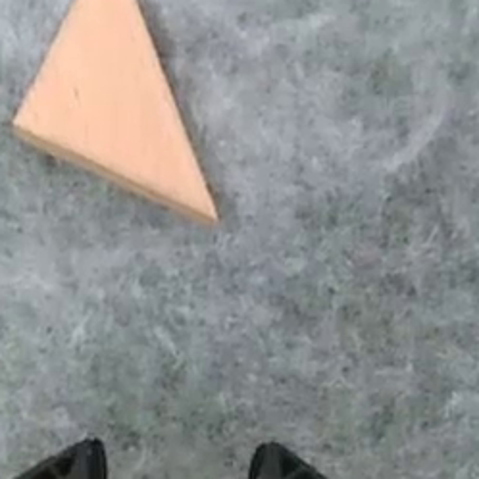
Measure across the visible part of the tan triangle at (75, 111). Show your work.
Real size ≈ 2.4 cm
Opposite edges: (18, 133), (164, 78)
Size in pixels = sqrt((164 - 18)^2 + (133 - 78)^2) = 156 px
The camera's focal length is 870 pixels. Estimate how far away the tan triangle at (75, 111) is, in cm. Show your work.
Distance = focal length * real size / size in pixels = 870 * 2.4 / 156 = 13.4 cm
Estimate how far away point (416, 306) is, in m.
0.15
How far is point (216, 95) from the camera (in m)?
0.14
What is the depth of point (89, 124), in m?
0.13
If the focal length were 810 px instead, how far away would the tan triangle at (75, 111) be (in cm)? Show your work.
Distance = focal length * real size / size in pixels = 810 * 2.4 / 156 = 12.5 cm
